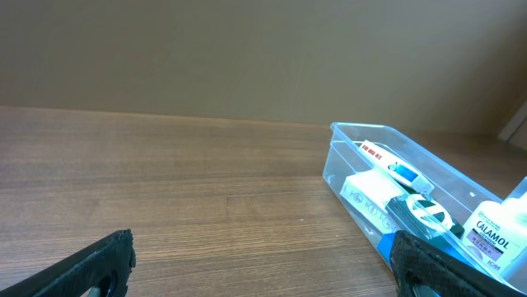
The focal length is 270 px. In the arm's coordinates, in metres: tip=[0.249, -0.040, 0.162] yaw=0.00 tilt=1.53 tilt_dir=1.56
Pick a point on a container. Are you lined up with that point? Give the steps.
Container: pixel (346, 161)
Where the gripper would land, going straight down: below the picture
Gap right in the picture ≈ 0.149 m
Gap up in the picture ≈ 0.281 m
Picture right, in the arm's axes = (cos(yaw), sin(yaw)) = (cos(0.00), sin(0.00)) = (1.000, 0.000)
Picture up, in the arm's axes = (-sin(yaw), cos(yaw)) = (0.000, 1.000)
Move = gap right × picture right + gap up × picture up = 0.149 × (1.000, 0.000) + 0.281 × (0.000, 1.000) = (0.149, 0.281) m
Target = tip + move = (0.249, -0.040) + (0.149, 0.281) = (0.398, 0.241) m
Distance to move = √(0.149² + 0.281²) = 0.318 m
Lined up (within 0.02 m)? 0.318 ≥ 0.02, so no
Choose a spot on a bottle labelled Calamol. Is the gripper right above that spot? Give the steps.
Bottle labelled Calamol: pixel (487, 233)
Where the gripper would land, going straight down: below the picture
Gap right in the picture ≈ 0.273 m
Gap up in the picture ≈ 0.146 m
Picture right, in the arm's axes = (cos(yaw), sin(yaw)) = (cos(0.00), sin(0.00)) = (1.000, 0.000)
Picture up, in the arm's axes = (-sin(yaw), cos(yaw)) = (0.000, 1.000)
Move = gap right × picture right + gap up × picture up = 0.273 × (1.000, 0.000) + 0.146 × (0.000, 1.000) = (0.273, 0.146) m
Target = tip + move = (0.249, -0.040) + (0.273, 0.146) = (0.522, 0.106) m
Distance to move = √(0.273² + 0.146²) = 0.310 m
Lined up (within 0.02 m)? 0.310 ≥ 0.02, so no
